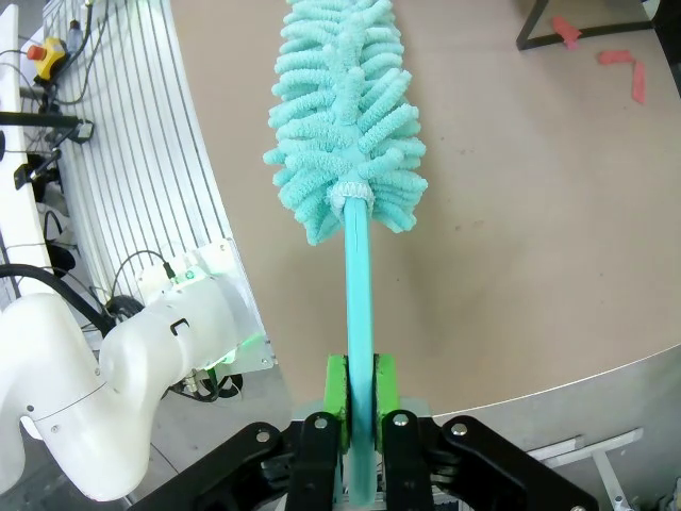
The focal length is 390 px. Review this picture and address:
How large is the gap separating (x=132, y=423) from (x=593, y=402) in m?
1.462

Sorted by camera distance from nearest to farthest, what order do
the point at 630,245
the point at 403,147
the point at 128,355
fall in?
the point at 403,147 < the point at 630,245 < the point at 128,355

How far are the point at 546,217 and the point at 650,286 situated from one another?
15.4 centimetres

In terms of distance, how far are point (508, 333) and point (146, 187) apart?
0.641 meters

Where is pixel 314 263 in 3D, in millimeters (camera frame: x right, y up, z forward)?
(-18, 4, 471)

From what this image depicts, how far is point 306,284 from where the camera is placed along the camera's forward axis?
1.586 ft

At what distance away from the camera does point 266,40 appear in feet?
1.395

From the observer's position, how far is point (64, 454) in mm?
311

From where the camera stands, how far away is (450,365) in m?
0.437

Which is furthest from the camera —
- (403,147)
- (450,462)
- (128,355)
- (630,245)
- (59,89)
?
(59,89)

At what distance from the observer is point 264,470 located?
9.1 cm

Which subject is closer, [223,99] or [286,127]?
[286,127]

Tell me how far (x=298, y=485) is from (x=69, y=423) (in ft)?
1.213

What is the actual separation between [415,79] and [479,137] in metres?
0.093

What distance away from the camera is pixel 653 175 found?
299 mm

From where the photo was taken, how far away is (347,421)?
0.117 m

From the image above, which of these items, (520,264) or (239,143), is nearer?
(520,264)

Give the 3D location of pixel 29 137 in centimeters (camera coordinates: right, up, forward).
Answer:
(-67.8, 29.1, 65.6)

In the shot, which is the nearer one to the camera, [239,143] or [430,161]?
[430,161]

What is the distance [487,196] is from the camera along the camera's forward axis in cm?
37.9

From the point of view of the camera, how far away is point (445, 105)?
0.373 metres

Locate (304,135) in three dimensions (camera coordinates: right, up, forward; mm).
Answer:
(-10, 54, 154)

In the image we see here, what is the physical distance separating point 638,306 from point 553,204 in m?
0.157
